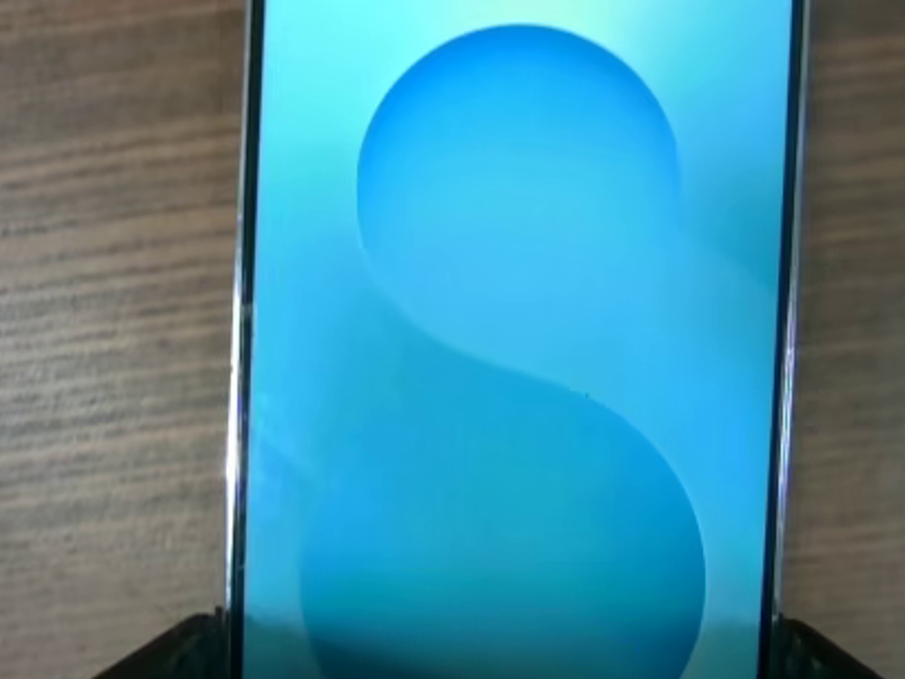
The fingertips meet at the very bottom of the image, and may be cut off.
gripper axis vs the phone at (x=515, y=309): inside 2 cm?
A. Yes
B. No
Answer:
B
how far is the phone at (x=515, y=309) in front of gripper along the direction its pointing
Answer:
1.4 cm
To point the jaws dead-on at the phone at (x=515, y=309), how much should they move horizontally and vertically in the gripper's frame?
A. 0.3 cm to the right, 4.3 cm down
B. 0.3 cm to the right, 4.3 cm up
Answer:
B
